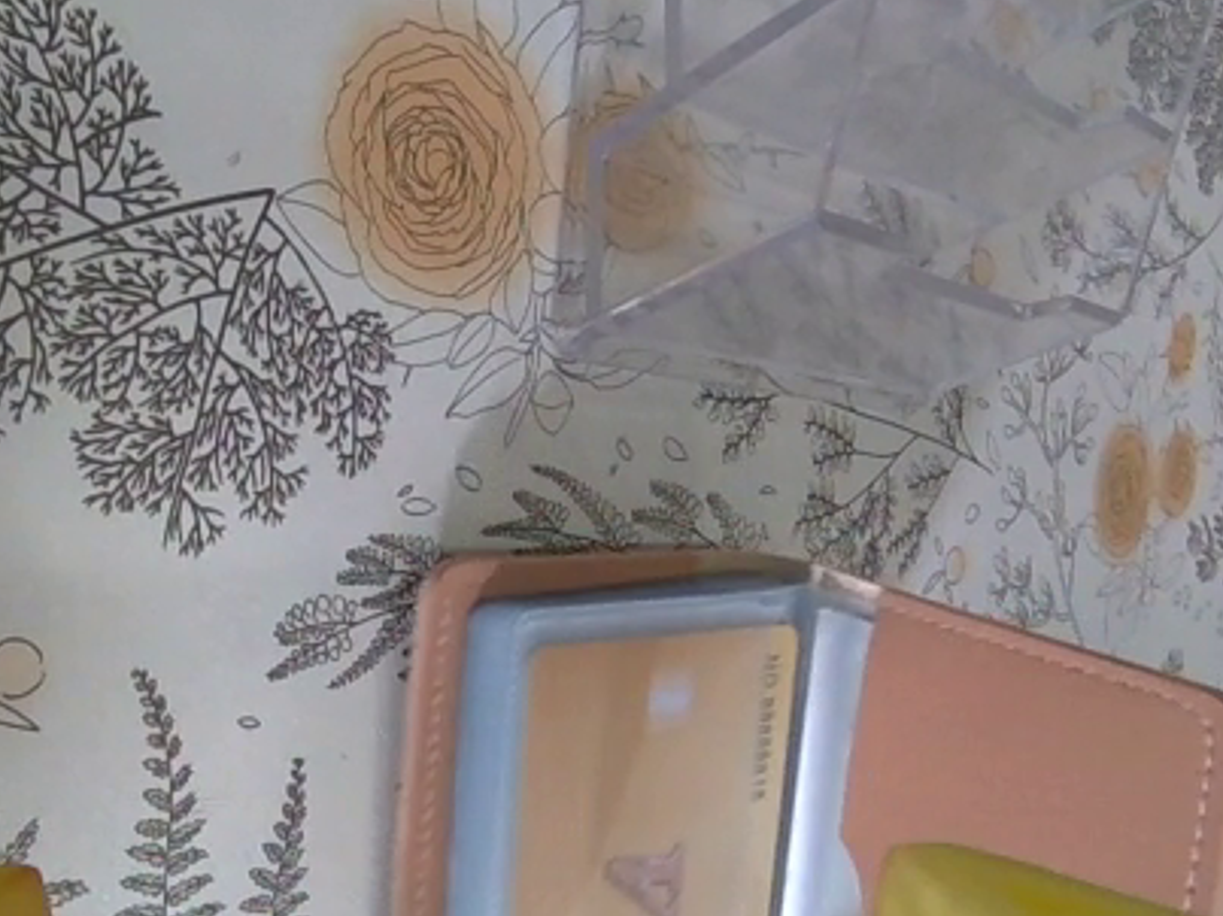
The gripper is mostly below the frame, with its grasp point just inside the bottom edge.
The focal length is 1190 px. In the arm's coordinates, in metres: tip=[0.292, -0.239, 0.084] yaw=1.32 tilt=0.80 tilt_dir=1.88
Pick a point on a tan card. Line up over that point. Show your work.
Tan card: pixel (657, 735)
Going straight down, the gripper lands at: (97, 739)
Error right in the image ~ 0.086 m
Error up in the image ~ -0.013 m
Image right, in the arm's axes = (cos(yaw), sin(yaw)) = (cos(1.32), sin(1.32)) = (0.248, 0.969)
Image up, in the arm's axes = (-sin(yaw), cos(yaw)) = (-0.969, 0.248)
Move = error right * image right + error up * image up = 0.086 * (0.248, 0.969) + (-0.013) * (-0.969, 0.248) = (0.034, 0.080) m
Goal = tip + move = (0.292, -0.239) + (0.034, 0.080) = (0.326, -0.159) m
Distance to move = sqrt(0.034**2 + 0.080**2) = 0.087 m
Lined up already (within 0.02 m)? 0.087 >= 0.02, so no
